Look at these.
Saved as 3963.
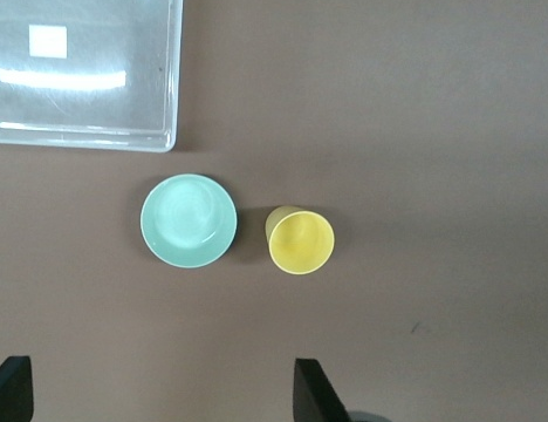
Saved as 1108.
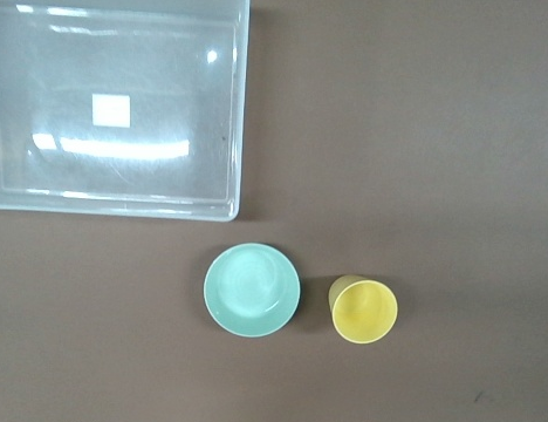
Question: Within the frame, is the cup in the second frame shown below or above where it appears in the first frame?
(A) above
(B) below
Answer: (B)

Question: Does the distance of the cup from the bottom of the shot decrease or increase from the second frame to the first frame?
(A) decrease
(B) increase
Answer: (B)

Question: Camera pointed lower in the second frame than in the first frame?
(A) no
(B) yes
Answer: (A)

